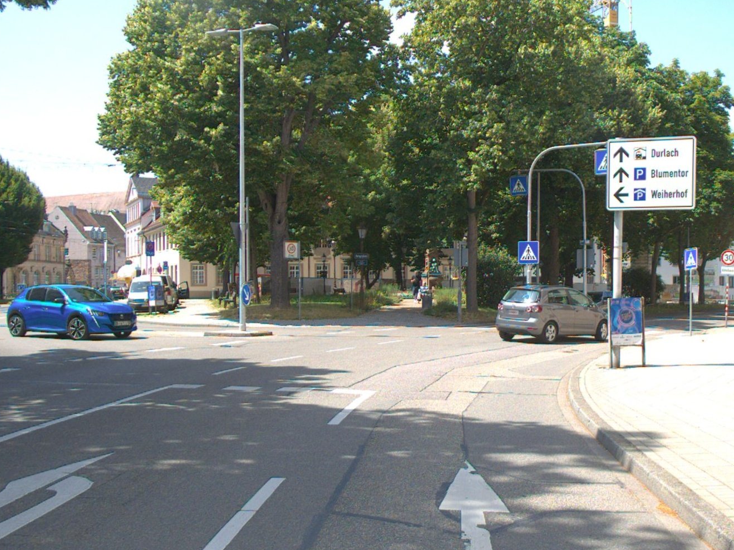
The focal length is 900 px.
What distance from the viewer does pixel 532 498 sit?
21.6 ft

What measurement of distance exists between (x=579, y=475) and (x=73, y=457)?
4.52m

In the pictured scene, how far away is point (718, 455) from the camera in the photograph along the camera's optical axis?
24.6ft

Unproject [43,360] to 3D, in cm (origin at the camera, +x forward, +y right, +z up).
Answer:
(1876, -654, -165)

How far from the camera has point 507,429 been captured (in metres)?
9.98

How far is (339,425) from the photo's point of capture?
1019 centimetres

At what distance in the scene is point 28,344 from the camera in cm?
2368

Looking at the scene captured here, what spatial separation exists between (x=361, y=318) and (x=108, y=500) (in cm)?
3099

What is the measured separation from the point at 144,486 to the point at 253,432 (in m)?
2.63

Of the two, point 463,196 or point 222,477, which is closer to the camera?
point 222,477

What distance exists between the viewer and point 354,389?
44.9 ft

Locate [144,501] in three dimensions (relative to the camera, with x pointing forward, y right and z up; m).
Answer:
(6.65, -1.61, -1.57)

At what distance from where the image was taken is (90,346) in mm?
23160

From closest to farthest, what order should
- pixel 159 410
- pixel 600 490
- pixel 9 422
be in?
pixel 600 490 < pixel 9 422 < pixel 159 410

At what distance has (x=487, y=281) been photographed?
4667 centimetres

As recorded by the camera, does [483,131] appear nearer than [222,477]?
No

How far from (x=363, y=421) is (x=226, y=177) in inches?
1152

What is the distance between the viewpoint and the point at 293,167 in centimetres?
3595

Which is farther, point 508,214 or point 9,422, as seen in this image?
point 508,214

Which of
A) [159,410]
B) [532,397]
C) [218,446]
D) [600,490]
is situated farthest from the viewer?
[532,397]

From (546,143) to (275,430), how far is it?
31.1 m

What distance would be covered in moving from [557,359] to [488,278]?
2688cm

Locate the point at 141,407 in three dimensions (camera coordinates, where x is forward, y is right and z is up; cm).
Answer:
(1148, -281, -159)
